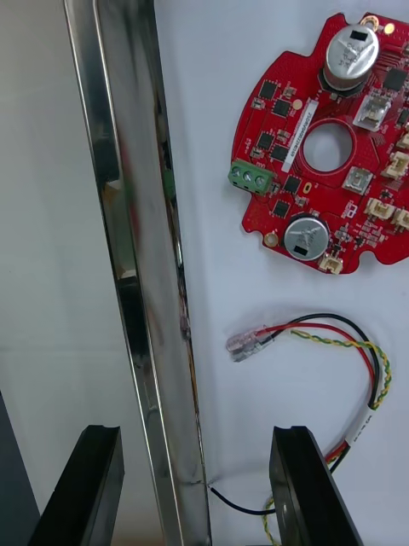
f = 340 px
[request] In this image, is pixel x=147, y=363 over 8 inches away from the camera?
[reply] no
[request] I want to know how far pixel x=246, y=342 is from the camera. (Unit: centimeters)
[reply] 16.5 centimeters
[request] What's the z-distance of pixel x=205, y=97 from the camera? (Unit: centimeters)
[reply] 13.8 centimeters
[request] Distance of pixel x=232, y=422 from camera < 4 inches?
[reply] no
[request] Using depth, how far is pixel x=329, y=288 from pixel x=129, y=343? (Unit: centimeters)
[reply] 9.2 centimeters
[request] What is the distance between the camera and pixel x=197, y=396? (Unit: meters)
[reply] 0.179 meters
